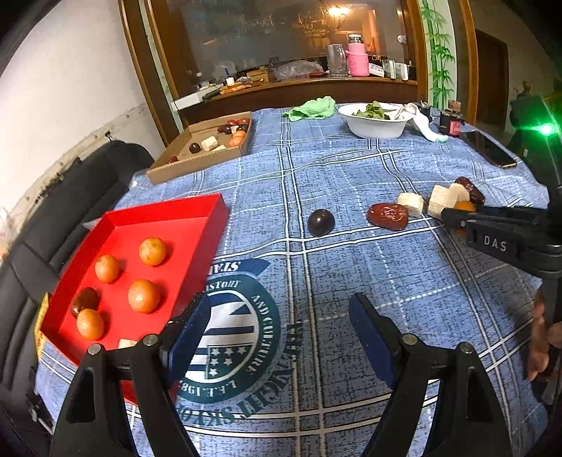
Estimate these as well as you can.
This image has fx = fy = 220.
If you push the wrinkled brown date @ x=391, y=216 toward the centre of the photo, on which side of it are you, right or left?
right

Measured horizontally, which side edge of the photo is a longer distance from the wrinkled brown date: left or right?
left

